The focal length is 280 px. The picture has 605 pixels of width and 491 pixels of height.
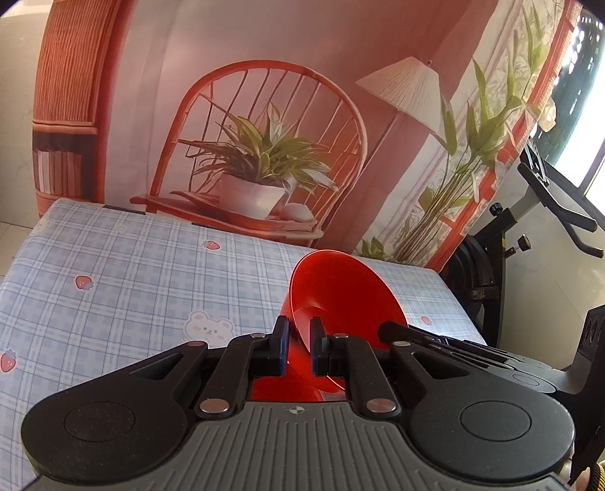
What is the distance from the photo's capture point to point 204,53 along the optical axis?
380mm

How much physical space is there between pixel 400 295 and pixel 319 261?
44.9cm

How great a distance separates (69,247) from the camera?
339 mm

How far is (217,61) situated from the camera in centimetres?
39.6

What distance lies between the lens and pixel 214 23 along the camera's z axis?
344 millimetres

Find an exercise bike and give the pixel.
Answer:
(553, 202)

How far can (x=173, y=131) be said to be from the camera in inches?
18.43

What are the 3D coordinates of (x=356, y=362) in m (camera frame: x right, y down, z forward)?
(0.018, 0.033, 0.082)

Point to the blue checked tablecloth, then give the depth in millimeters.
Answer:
(132, 283), 354 millimeters

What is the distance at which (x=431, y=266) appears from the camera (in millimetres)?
917

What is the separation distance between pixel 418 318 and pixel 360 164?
0.36 m

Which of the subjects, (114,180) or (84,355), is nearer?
(84,355)

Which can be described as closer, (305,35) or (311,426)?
(311,426)

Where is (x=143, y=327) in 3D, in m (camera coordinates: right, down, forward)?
(-0.196, 0.091, 0.314)

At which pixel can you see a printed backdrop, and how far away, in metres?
[265,113], 0.487 metres

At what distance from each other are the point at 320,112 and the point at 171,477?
1.877 feet

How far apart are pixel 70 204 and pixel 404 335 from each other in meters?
0.57

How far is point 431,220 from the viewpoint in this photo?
0.78m

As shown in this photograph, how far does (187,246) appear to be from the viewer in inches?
17.93

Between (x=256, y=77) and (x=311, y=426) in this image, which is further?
(x=256, y=77)

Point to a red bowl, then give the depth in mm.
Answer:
(340,295), 226 mm
